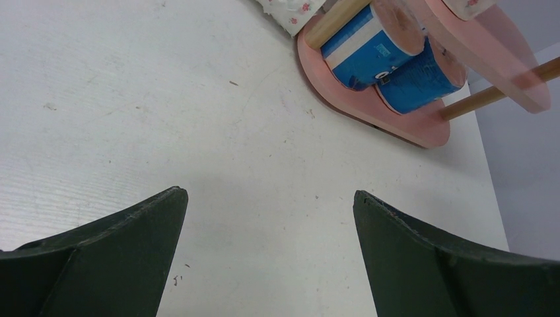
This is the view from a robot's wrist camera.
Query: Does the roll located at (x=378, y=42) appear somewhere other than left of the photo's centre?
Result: yes
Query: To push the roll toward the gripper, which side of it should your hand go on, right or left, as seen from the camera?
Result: right
